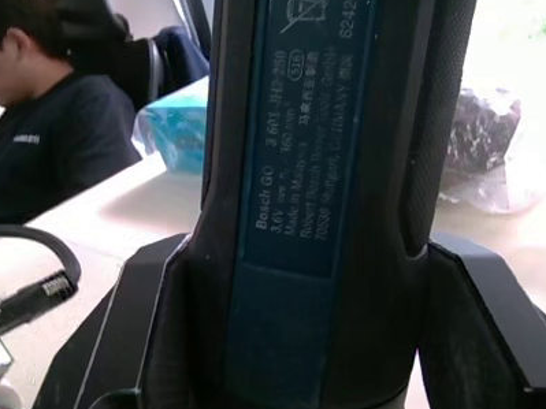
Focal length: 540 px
Measure the straight-line distance from the electric screwdriver at (331, 111) to pixel (543, 197). I need it in meters.
Answer:
About 0.390 meters.
Measure the straight-line distance from pixel (205, 240) to pixel (400, 242). I need it in meters.
Answer:
About 0.027 meters.
Measure the straight-line distance from pixel (322, 365) to pixel (453, 290). I need it in meters.
Answer:
About 0.021 meters.
